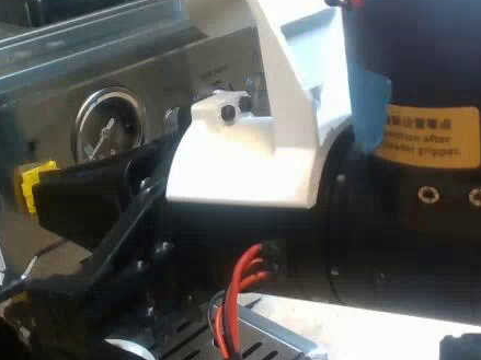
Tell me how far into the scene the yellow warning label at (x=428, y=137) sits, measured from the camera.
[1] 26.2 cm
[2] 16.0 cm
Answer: [2]
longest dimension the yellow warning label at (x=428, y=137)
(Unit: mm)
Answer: 23 mm
